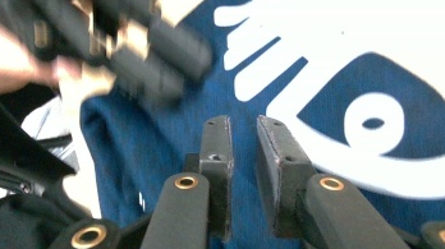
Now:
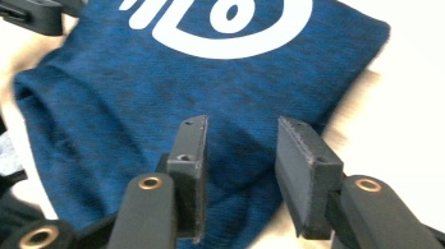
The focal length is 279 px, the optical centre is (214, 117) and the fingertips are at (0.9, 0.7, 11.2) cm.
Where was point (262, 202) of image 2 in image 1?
out of view
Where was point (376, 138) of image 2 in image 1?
out of view
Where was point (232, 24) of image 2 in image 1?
[368, 134]
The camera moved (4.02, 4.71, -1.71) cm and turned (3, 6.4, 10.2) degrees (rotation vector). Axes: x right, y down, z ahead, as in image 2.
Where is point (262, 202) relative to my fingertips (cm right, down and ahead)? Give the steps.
In image 1: out of view, so can't triangulate
Depth by eye ≈ 11.9 cm
Right of the camera = (x − centre x) × depth / focal length = (262 − 214) × 11.9 / 279 = 2.0 cm
Down from the camera = (y − centre y) × depth / focal length = (202 − 117) × 11.9 / 279 = 3.6 cm
From the fingertips = (right, down, depth) − fingertips = (2.0, 3.6, 11.9) − (0.9, 0.7, 11.2) = (1.1, 2.9, 0.7) cm
Between the fingers? no
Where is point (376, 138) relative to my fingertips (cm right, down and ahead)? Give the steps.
In image 1: out of view, so can't triangulate
Depth by eye ≈ 11.8 cm
Right of the camera = (x − centre x) × depth / focal length = (376 − 214) × 11.8 / 279 = 6.9 cm
Down from the camera = (y − centre y) × depth / focal length = (138 − 117) × 11.8 / 279 = 0.9 cm
From the fingertips = (right, down, depth) − fingertips = (6.9, 0.9, 11.8) − (0.9, 0.7, 11.2) = (6.0, 0.2, 0.6) cm
Between the fingers? no
